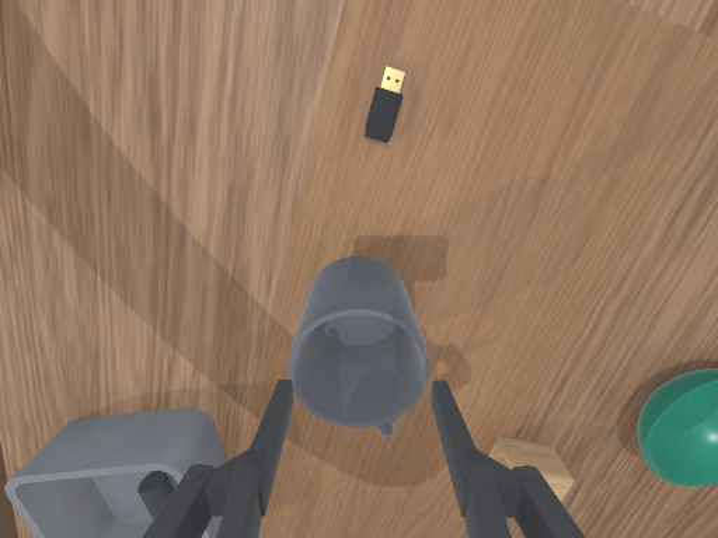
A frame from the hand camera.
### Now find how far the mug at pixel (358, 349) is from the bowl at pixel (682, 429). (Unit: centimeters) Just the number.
30.7

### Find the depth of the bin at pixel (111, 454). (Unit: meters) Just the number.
0.256

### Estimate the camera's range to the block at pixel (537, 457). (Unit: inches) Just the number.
11.6

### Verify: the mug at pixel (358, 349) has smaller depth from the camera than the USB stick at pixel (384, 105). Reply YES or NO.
NO.

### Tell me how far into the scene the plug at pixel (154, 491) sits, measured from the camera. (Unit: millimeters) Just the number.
297

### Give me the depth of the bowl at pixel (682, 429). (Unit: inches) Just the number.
12.0

